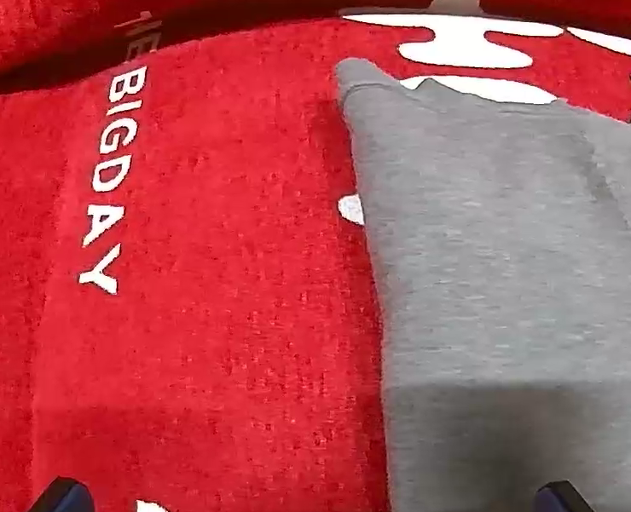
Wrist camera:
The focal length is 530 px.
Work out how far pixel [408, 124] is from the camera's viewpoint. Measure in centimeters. It's 28.4 centimeters away.
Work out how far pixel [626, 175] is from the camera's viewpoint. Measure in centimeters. It's 27.8 centimeters away.
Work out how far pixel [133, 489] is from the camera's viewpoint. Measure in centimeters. It's 27.5 centimeters away.
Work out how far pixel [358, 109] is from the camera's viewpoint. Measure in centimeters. It's 29.6 centimeters away.
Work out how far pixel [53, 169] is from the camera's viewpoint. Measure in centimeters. It's 38.5 centimeters away.
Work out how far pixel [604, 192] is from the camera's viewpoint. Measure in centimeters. It's 27.3 centimeters away.
